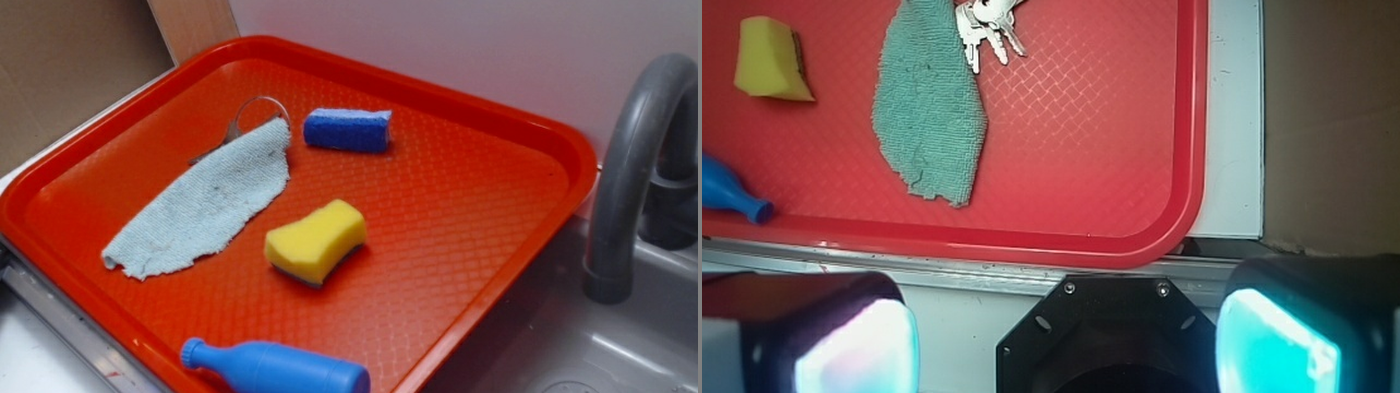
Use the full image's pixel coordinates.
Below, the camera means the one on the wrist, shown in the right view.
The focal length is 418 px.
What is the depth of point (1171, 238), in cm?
28.0
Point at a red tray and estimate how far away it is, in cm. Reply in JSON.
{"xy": [1182, 91], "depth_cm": 29.3}
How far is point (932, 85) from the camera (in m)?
0.289
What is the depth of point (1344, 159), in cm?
21.1
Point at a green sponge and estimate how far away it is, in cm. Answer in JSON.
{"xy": [772, 60], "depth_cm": 27.2}
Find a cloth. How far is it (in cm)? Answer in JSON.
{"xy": [929, 98], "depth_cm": 29.0}
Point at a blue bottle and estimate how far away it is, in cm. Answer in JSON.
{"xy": [715, 180], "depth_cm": 27.4}
